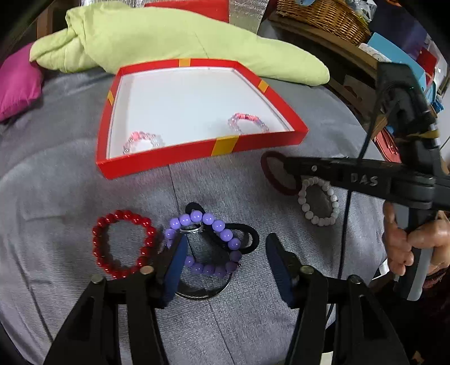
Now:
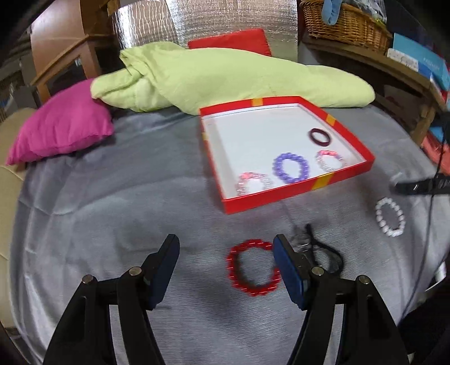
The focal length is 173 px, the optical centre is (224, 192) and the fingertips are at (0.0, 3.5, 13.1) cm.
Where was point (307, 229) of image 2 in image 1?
[191, 203]
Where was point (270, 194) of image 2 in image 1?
[154, 156]
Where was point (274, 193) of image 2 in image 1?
[159, 154]
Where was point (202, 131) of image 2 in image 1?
[110, 90]
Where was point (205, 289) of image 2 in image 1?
[72, 265]
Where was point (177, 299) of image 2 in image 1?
[53, 274]
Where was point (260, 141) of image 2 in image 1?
[169, 100]
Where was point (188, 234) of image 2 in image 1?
[66, 201]
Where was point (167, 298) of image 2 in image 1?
[47, 271]
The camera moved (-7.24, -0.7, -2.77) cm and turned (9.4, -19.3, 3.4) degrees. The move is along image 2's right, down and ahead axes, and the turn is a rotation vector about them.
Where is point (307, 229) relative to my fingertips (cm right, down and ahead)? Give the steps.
Same point in image 1: (191, 203)
Lens distortion: too large to triangulate
Depth ≈ 18.3 cm
Right of the camera ≈ 9.7 cm
Down from the camera ≈ 4.3 cm
Offset = (right, down, depth) − fingertips = (9.7, 4.3, 18.3) − (0.0, 3.5, 13.1) = (9.7, 0.8, 5.2) cm
Would the fingertips close on that exact spot? no
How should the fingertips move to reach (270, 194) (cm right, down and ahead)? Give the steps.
Same point in image 1: (154, 156)
Lens distortion: too large to triangulate
Depth ≈ 20.1 cm
Right of the camera ≈ 5.5 cm
Down from the camera ≈ 0.3 cm
Offset = (right, down, depth) − fingertips = (5.5, 0.3, 20.1) − (0.0, 3.5, 13.1) = (5.5, -3.2, 7.0) cm
Would the fingertips close on that exact spot? no
